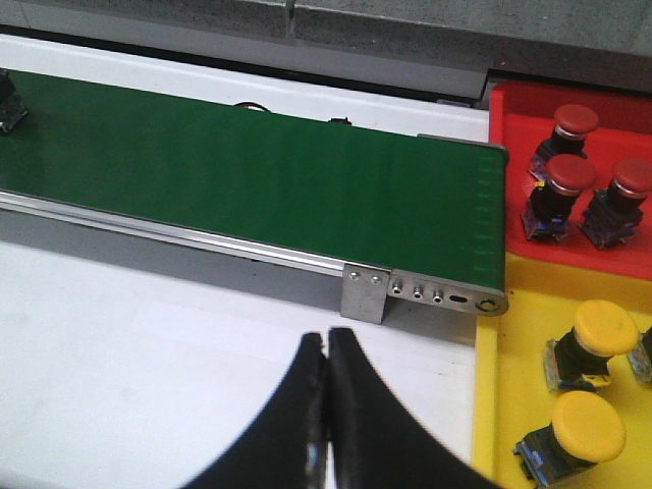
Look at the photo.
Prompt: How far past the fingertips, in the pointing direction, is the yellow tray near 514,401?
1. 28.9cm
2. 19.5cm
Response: 2

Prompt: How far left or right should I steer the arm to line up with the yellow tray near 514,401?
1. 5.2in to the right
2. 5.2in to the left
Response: 1

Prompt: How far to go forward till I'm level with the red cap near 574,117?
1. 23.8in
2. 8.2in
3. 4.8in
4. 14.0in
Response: 4

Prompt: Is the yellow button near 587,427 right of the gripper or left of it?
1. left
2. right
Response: 2

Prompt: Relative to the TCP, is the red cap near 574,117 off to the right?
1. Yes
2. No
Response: 1

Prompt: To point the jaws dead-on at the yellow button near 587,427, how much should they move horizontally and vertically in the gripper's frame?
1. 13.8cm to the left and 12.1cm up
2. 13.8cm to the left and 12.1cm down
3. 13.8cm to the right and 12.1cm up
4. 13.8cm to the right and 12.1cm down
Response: 4

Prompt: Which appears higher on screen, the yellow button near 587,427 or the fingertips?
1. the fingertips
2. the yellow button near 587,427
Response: 1

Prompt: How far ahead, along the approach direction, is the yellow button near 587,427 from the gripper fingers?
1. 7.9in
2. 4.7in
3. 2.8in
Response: 2

